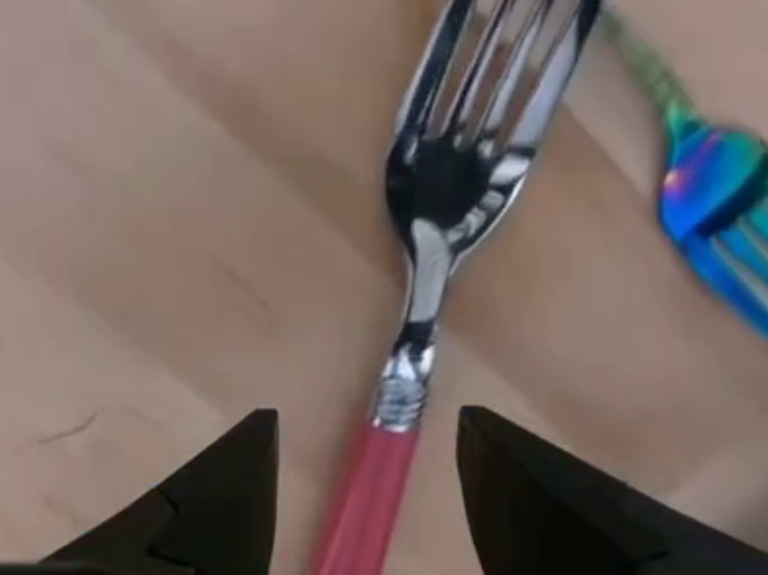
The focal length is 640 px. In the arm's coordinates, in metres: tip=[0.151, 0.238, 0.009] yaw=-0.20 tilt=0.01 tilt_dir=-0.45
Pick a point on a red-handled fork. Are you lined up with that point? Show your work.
Red-handled fork: pixel (417, 260)
Going straight down, the gripper lands at: (368, 381)
Offset right in the image ~ 0.008 m
Offset up in the image ~ 0.024 m
Image right, in the arm's axes = (cos(yaw), sin(yaw)) = (cos(-0.20), sin(-0.20)) = (0.980, -0.199)
Image up, in the arm's axes = (-sin(yaw), cos(yaw)) = (0.199, 0.980)
Move = offset right * image right + offset up * image up = 0.008 * (0.980, -0.199) + 0.024 * (0.199, 0.980) = (0.013, 0.022) m
Goal = tip + move = (0.151, 0.238) + (0.013, 0.022) = (0.164, 0.260) m
Distance to move = sqrt(0.013**2 + 0.022**2) = 0.026 m
Lined up (within 0.02 m)? 0.026 >= 0.02, so no
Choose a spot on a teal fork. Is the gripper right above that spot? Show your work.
Teal fork: pixel (743, 209)
Going straight down, the gripper lands at: (368, 381)
Offset right in the image ~ 0.068 m
Offset up in the image ~ 0.034 m
Image right, in the arm's axes = (cos(yaw), sin(yaw)) = (cos(-0.20), sin(-0.20)) = (0.980, -0.199)
Image up, in the arm's axes = (-sin(yaw), cos(yaw)) = (0.199, 0.980)
Move = offset right * image right + offset up * image up = 0.068 * (0.980, -0.199) + 0.034 * (0.199, 0.980) = (0.073, 0.020) m
Goal = tip + move = (0.151, 0.238) + (0.073, 0.020) = (0.224, 0.258) m
Distance to move = sqrt(0.073**2 + 0.020**2) = 0.076 m
Lined up (within 0.02 m)? 0.076 >= 0.02, so no
